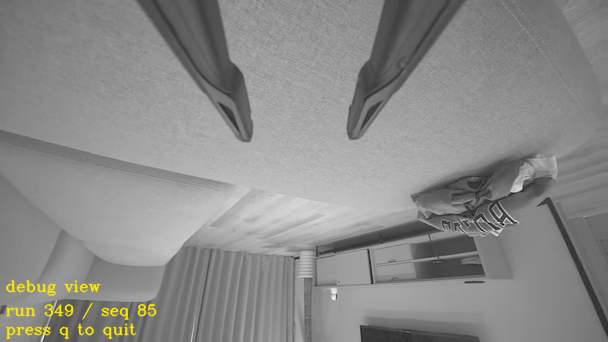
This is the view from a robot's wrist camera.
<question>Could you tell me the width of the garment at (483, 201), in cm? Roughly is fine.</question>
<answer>roughly 10 cm</answer>
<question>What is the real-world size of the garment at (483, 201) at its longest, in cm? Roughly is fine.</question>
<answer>roughly 24 cm</answer>
